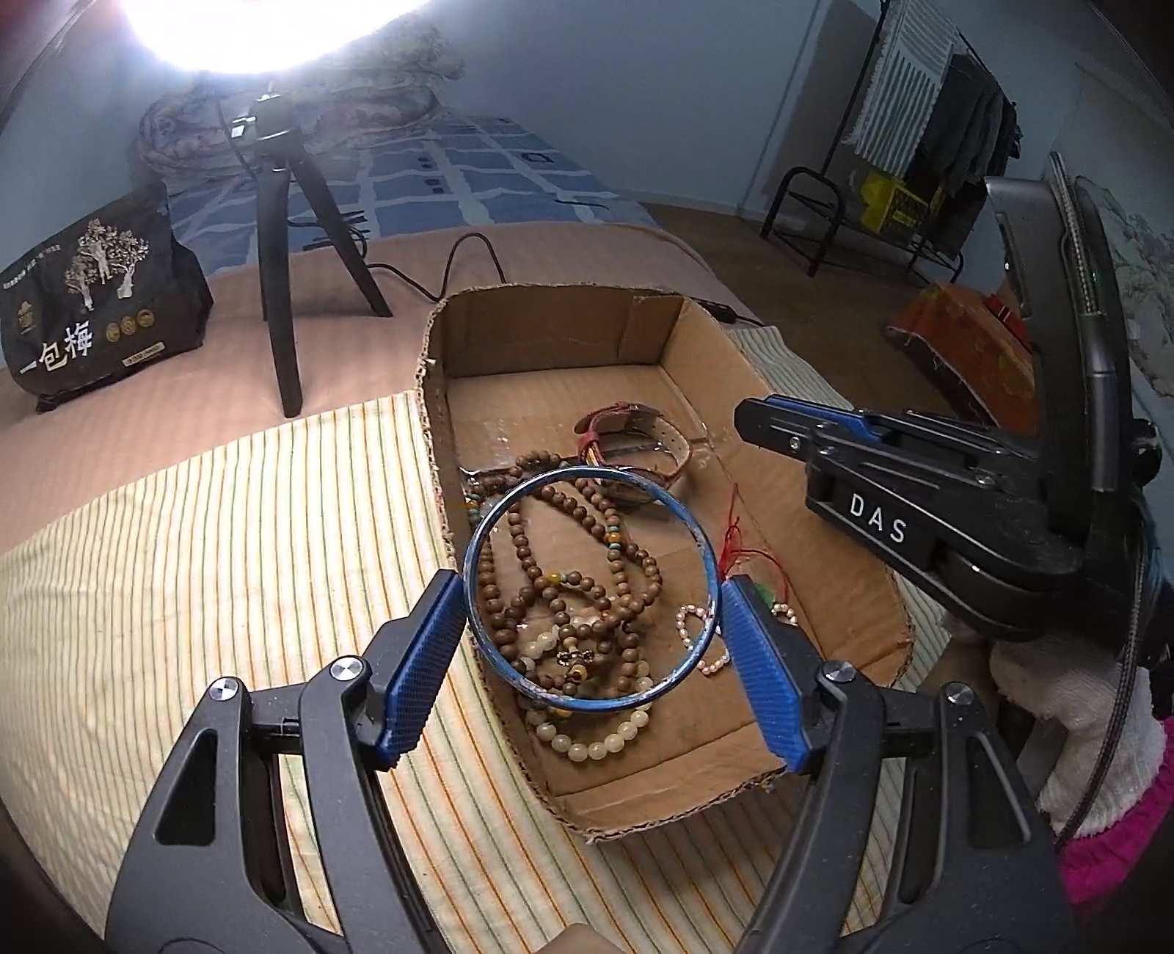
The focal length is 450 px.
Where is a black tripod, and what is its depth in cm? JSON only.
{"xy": [279, 137], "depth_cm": 16.2}
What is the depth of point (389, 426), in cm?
25.1
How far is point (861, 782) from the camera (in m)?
0.045
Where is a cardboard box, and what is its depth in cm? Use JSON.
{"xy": [515, 362], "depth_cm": 28.6}
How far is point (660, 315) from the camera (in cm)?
29.4
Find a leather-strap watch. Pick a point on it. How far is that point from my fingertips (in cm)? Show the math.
Where the fingertips would meet: at (587, 581), depth: about 13.1 cm
Leather-strap watch: at (621, 419), depth: about 25.8 cm
Ahead = object depth - fingertip depth = 25.8 - 13.1 = 12.7 cm
Right of the fingertips: about 1.9 cm
Down from the fingertips: about -6.0 cm
Total distance = sqrt(ahead^2 + right^2 + down^2) = sqrt(12.7^2 + 1.9^2 + (-6.0)^2) = 14.2 cm
